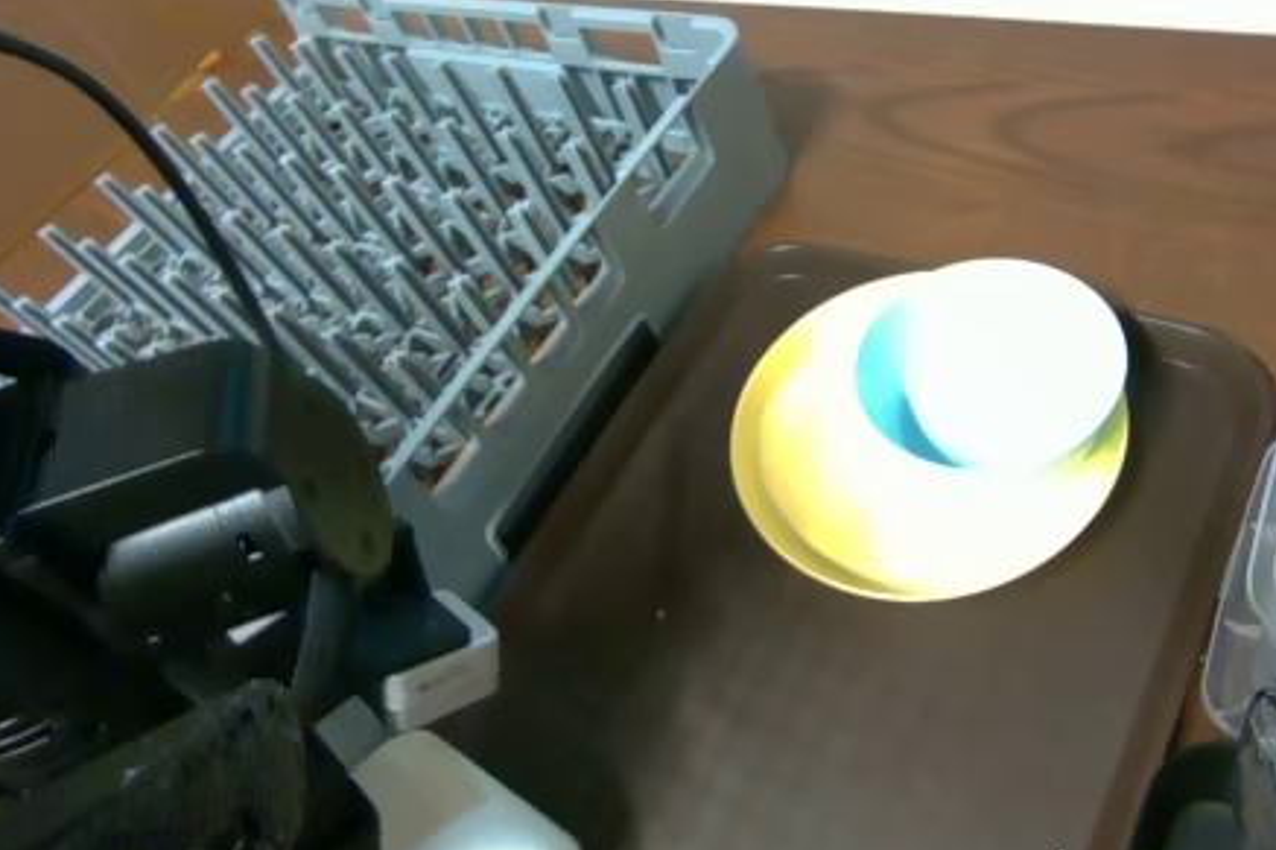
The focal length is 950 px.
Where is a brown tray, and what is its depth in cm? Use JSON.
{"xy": [839, 772], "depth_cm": 38.3}
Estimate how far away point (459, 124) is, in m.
0.685
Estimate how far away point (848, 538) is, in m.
0.438
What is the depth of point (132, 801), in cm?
7.1
